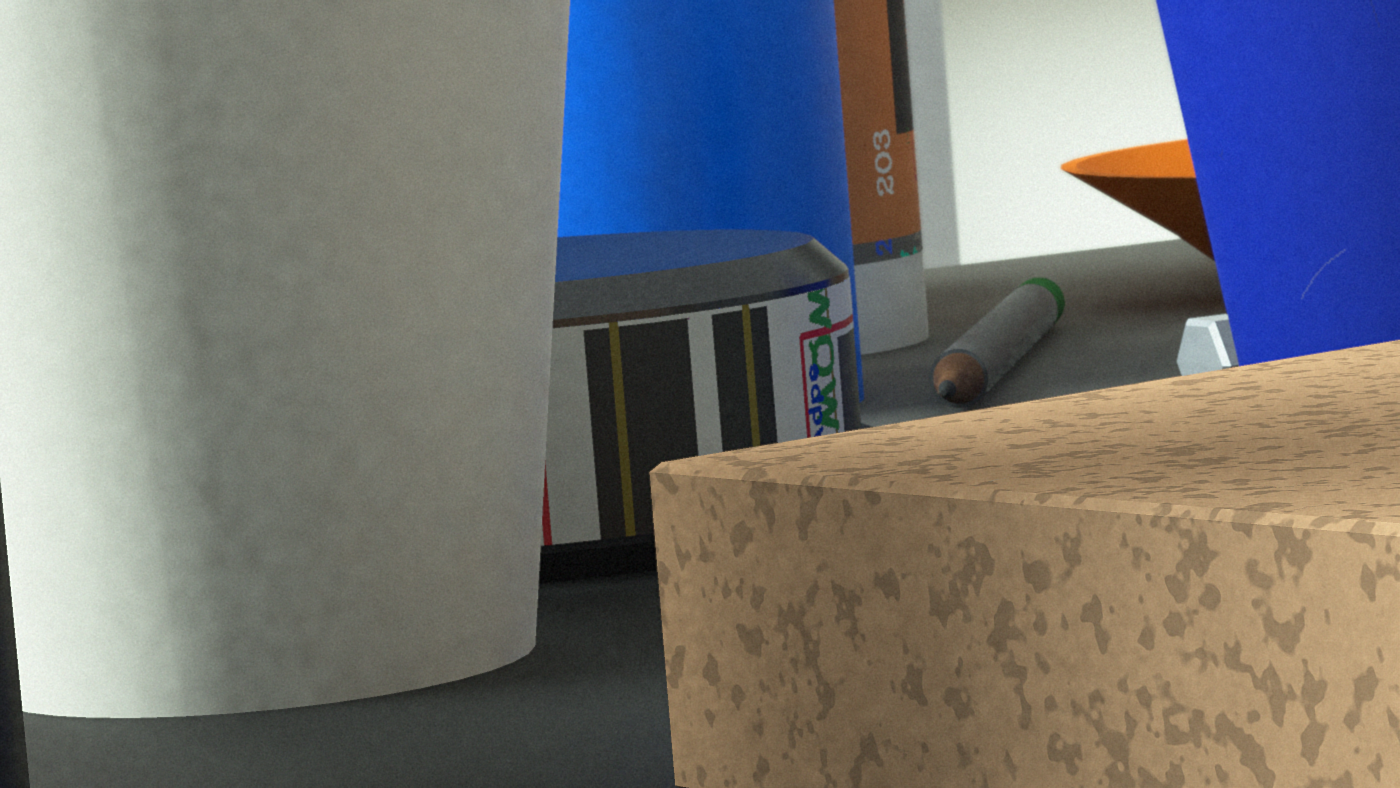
From the camera, how far is the pen near x=996, y=343? [millimeters] Just the number.
Answer: 728
Let me know the depth of the point at x=564, y=272. [millimeters] Just the number.
Answer: 567
Taking depth into account, what's the distance between the pen near x=996, y=343 and the point at x=347, y=756? [millimeters] Just the number.
Answer: 290
How far away from the viewer does the point at x=88, y=203 sit? [millimeters] Just the number.
Answer: 470
Please determine how far apart the point at x=88, y=203 and the point at x=1259, y=71 are. [millimeters] Just the number.
Answer: 185
Of the point at x=1273, y=70 and the point at x=309, y=234, which sits deeper in the scene?
Answer: point at x=1273, y=70
